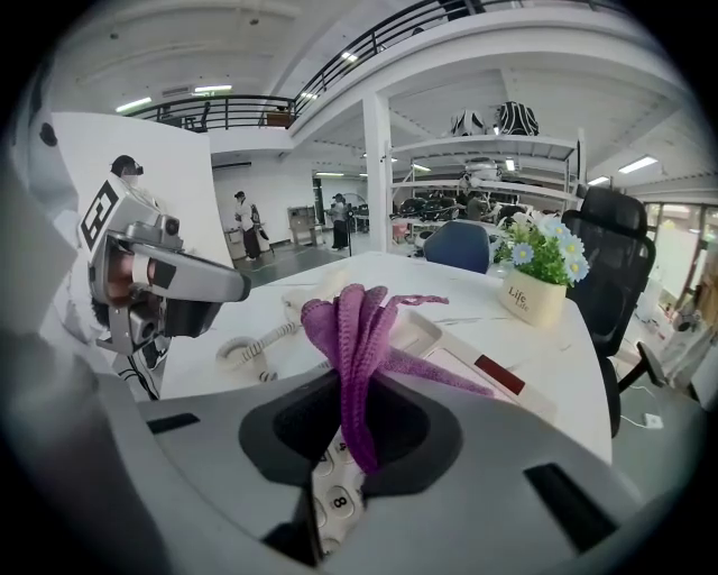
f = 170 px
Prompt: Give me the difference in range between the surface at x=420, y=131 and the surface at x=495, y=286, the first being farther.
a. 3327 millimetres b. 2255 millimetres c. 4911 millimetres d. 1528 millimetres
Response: b

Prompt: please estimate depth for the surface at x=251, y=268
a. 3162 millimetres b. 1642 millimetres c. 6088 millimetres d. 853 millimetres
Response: a

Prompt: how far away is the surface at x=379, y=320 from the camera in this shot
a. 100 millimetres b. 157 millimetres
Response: a

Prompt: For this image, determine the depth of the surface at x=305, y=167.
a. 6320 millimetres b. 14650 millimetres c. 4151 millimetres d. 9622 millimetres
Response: c

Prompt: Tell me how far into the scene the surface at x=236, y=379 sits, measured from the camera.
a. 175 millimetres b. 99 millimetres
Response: a

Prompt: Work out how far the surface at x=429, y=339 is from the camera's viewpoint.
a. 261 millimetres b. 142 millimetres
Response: b

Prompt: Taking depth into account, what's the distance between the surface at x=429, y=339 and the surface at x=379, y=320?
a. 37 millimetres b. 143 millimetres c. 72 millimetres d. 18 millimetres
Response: c

